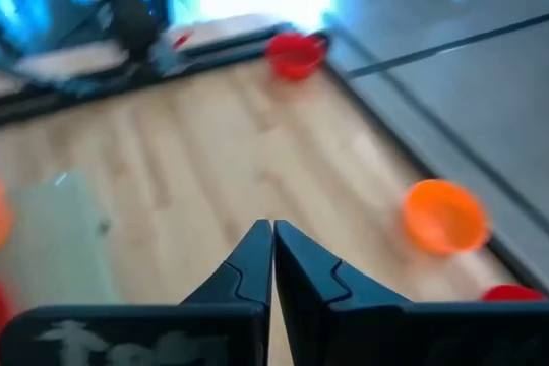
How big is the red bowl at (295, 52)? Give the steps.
Actual size ≈ 12.4 cm
Edge pixels: (266, 56), (324, 56)
Size in the image = 324 − 266 = 58 px
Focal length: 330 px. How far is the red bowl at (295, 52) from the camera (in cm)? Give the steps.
Distance from the camera = focal length × actual size ÷ size in the image = 330 × 12.4 ÷ 58 = 70.6 cm
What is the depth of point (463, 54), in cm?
227.4
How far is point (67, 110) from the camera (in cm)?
63.5
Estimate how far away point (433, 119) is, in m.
1.902
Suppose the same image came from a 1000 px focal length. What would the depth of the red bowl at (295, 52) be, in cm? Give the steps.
Distance from the camera = focal length × actual size ÷ size in the image = 1000 × 12.4 ÷ 58 = 213.8 cm
